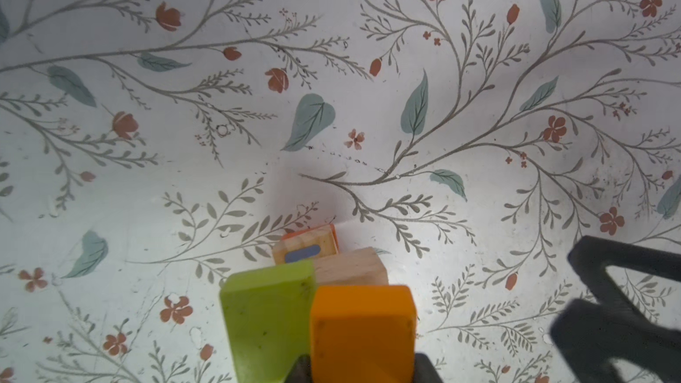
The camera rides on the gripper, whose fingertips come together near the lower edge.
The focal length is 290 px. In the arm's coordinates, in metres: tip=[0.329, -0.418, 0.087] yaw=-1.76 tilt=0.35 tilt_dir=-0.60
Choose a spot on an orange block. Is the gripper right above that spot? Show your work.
Orange block: pixel (361, 317)
Going straight down, the gripper lands at: (362, 373)
Offset right in the picture ≈ -0.002 m
Offset up in the picture ≈ 0.024 m
Picture right, in the arm's axes = (cos(yaw), sin(yaw)) = (cos(-1.76), sin(-1.76)) = (-0.188, -0.982)
Picture up, in the arm's axes = (-sin(yaw), cos(yaw)) = (0.982, -0.188)
Move = offset right × picture right + offset up × picture up = -0.002 × (-0.188, -0.982) + 0.024 × (0.982, -0.188) = (0.024, -0.003) m
Target = tip + move = (0.329, -0.418) + (0.024, -0.003) = (0.353, -0.421) m
Length of the move = √(0.024² + (-0.003)²) = 0.024 m
Lined up (within 0.02 m)? 0.024 ≥ 0.02, so no
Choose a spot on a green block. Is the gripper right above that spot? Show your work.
Green block: pixel (265, 297)
Going straight down, the gripper lands at: (362, 373)
Offset right in the picture ≈ -0.030 m
Offset up in the picture ≈ 0.022 m
Picture right, in the arm's axes = (cos(yaw), sin(yaw)) = (cos(-1.76), sin(-1.76)) = (-0.188, -0.982)
Picture up, in the arm's axes = (-sin(yaw), cos(yaw)) = (0.982, -0.188)
Move = offset right × picture right + offset up × picture up = -0.030 × (-0.188, -0.982) + 0.022 × (0.982, -0.188) = (0.027, 0.025) m
Target = tip + move = (0.329, -0.418) + (0.027, 0.025) = (0.356, -0.393) m
Length of the move = √(0.027² + 0.025²) = 0.037 m
Lined up (within 0.02 m)? 0.037 ≥ 0.02, so no
